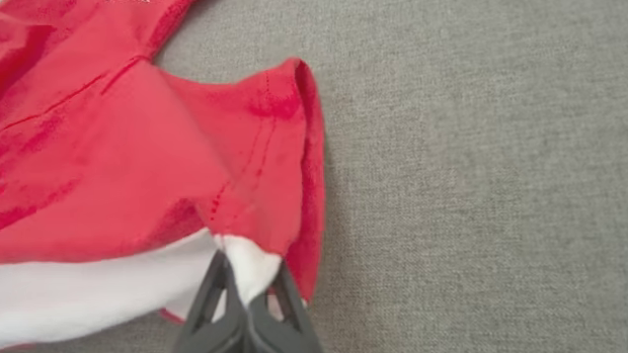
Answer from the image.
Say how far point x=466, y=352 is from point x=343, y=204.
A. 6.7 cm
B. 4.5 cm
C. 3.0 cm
A. 6.7 cm
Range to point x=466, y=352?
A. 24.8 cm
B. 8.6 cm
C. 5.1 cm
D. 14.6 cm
D. 14.6 cm
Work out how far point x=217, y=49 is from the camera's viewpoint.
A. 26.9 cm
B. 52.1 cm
A. 26.9 cm
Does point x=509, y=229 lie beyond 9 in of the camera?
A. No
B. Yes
A. No
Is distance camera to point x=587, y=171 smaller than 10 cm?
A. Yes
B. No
B. No
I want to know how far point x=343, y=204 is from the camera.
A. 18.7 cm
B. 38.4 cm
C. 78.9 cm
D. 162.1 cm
A. 18.7 cm
